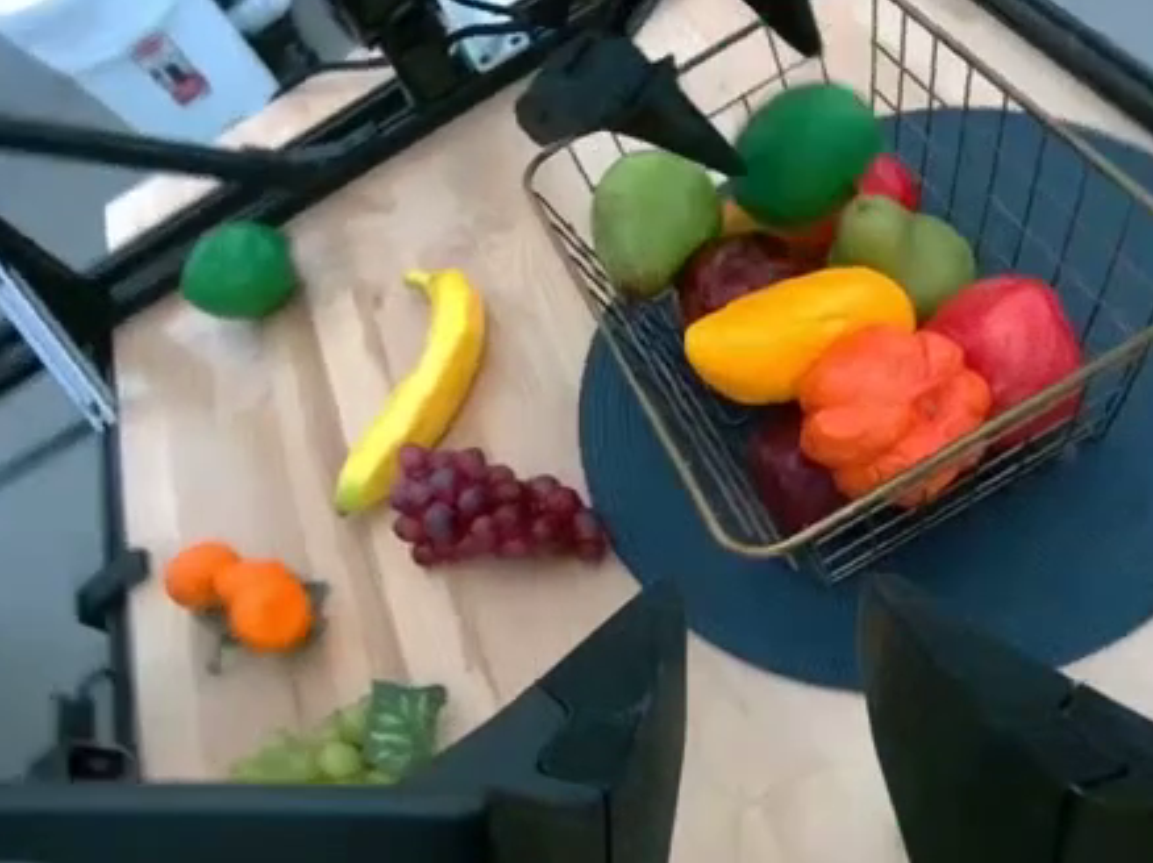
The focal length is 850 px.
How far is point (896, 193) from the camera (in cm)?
48.4
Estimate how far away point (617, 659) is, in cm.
7.9
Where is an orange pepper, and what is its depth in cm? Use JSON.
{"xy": [896, 409], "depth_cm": 34.2}
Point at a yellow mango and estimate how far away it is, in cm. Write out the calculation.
Pixel: (796, 330)
Edge pixels: (703, 383), (892, 279)
Apparent size = √((892 − 703)² + (383 − 279)²) = 216 px
Physical size ≈ 10.5 cm
Depth = focal length × physical size ÷ apparent size = 850 × 10.5 ÷ 216 = 41.3 cm
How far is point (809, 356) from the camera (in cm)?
38.6
